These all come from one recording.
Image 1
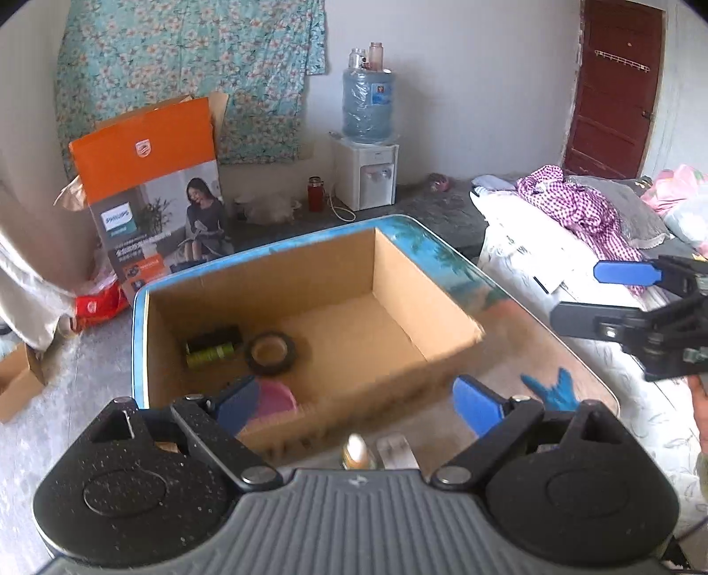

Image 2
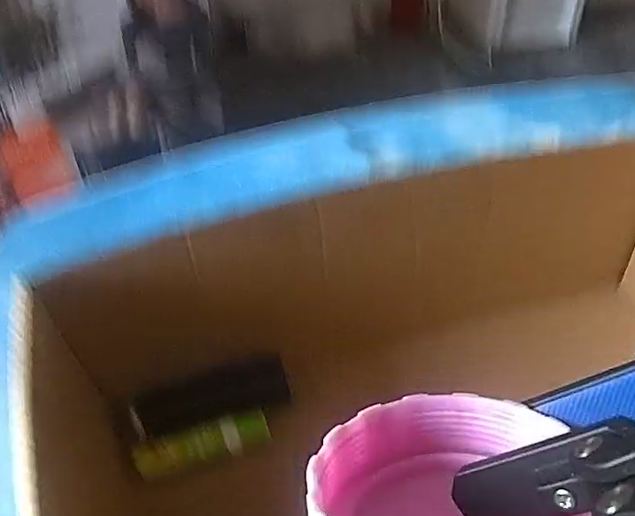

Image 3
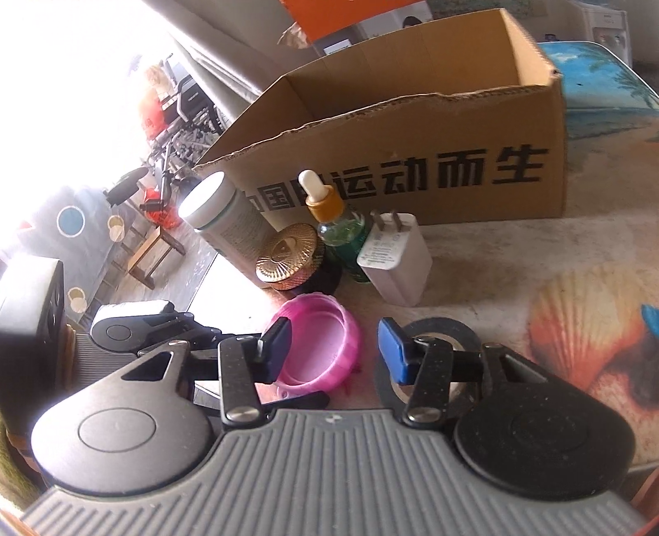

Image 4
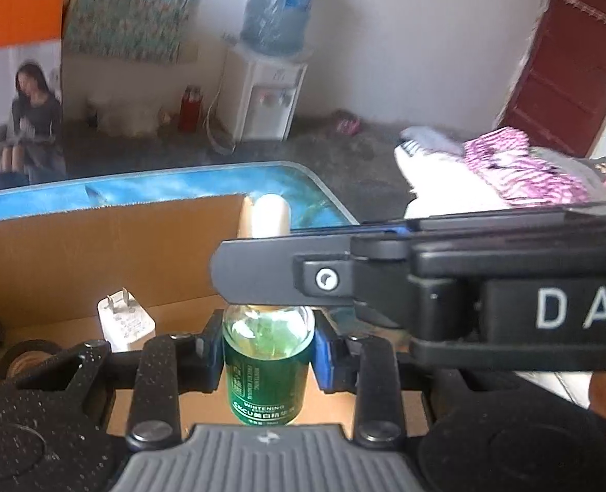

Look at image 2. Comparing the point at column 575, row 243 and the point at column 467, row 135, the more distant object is the point at column 467, row 135.
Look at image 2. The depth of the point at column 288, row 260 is 29 cm.
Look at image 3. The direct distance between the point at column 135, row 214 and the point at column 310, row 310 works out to 234 cm.
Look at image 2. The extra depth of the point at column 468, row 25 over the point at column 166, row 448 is 131 cm.
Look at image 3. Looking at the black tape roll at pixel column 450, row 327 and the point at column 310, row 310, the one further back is the point at column 310, row 310.
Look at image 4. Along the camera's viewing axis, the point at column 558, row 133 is 227 cm out.
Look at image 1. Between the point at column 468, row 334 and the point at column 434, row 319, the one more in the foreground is the point at column 468, row 334.
